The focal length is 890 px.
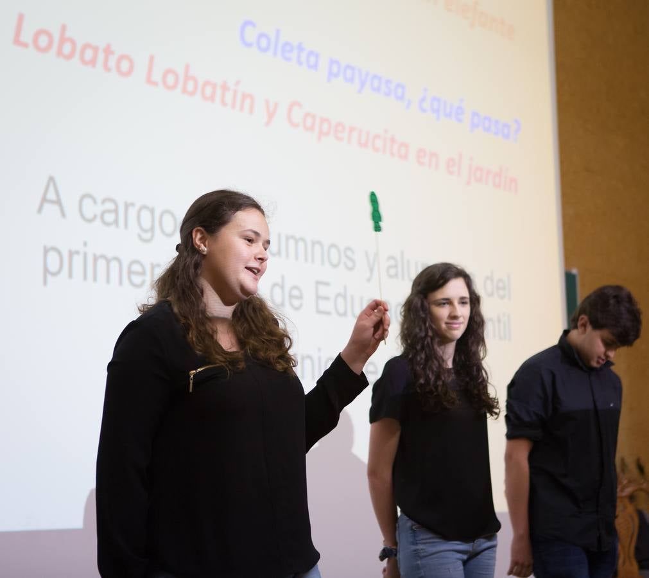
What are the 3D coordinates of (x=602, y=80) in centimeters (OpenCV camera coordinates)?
(188, -141, 602)

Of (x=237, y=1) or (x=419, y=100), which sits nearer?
(x=237, y=1)

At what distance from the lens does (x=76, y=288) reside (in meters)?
2.63

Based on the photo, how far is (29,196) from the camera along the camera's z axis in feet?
8.35

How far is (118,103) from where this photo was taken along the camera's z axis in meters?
2.86

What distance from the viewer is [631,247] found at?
6.03 m

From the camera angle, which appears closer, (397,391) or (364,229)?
(397,391)

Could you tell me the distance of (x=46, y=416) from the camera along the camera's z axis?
250 centimetres

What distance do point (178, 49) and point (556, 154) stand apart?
2.45 m

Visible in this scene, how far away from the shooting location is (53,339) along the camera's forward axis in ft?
8.34

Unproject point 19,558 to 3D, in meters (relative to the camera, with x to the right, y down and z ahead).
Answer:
(-0.83, 0.73, 2.42)

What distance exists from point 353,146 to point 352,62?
0.37 metres

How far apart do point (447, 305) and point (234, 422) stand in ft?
3.94

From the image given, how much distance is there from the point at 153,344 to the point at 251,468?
0.91ft

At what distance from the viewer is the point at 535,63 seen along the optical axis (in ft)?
15.6

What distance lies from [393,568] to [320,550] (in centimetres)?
74

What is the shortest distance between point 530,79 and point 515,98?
0.64ft

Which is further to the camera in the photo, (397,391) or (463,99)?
(463,99)

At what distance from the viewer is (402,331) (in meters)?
2.65

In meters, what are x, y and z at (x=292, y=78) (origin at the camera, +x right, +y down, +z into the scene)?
(-0.12, -0.82, 3.46)

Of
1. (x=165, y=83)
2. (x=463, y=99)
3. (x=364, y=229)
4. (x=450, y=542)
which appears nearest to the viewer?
(x=450, y=542)

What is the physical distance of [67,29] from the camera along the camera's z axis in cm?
274

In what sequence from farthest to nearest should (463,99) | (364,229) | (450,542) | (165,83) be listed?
(463,99), (364,229), (165,83), (450,542)
